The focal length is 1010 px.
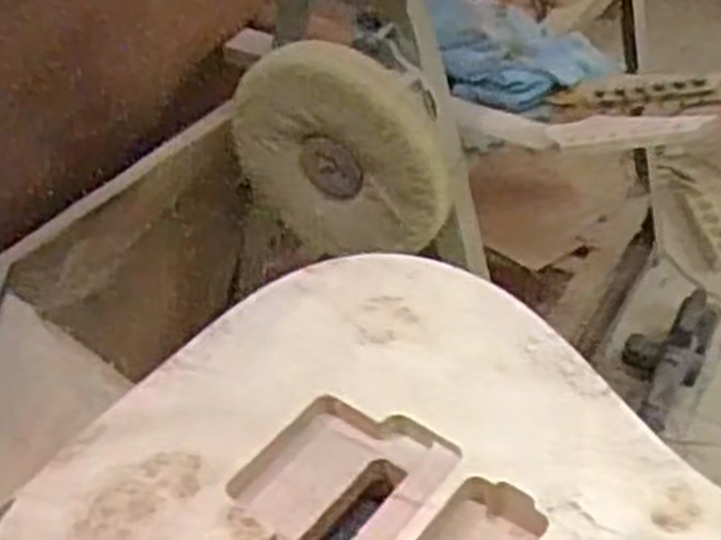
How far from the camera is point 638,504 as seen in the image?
0.433m

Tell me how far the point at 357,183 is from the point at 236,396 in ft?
2.020

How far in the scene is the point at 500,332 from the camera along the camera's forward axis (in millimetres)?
507

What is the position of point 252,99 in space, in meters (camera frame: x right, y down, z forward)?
(-0.113, -0.178, 1.055)

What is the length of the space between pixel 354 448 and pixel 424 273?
0.113 m

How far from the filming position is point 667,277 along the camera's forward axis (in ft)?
6.172

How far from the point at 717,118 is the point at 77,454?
6.783 feet

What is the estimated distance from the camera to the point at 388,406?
1.541ft

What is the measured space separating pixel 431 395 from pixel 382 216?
615mm

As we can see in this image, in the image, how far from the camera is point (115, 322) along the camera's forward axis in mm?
1237

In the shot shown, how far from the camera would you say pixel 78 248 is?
115.6 centimetres

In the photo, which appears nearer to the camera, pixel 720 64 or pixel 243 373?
pixel 243 373

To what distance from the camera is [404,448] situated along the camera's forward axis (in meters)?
0.469

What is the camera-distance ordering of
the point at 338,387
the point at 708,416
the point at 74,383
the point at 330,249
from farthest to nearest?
the point at 708,416 → the point at 330,249 → the point at 74,383 → the point at 338,387

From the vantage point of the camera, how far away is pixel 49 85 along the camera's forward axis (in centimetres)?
124.7

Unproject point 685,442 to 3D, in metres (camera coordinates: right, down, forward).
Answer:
(0.546, 0.290, 1.683)

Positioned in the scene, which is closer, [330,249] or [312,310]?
[312,310]

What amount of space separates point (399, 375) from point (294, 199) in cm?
65.6

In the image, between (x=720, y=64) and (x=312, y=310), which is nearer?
(x=312, y=310)

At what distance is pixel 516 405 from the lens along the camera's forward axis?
0.466 m

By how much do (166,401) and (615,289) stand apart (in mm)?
1493

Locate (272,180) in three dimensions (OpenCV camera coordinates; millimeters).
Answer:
(-98, -99, 1120)

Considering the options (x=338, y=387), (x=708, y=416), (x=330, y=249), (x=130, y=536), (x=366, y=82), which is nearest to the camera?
(x=130, y=536)
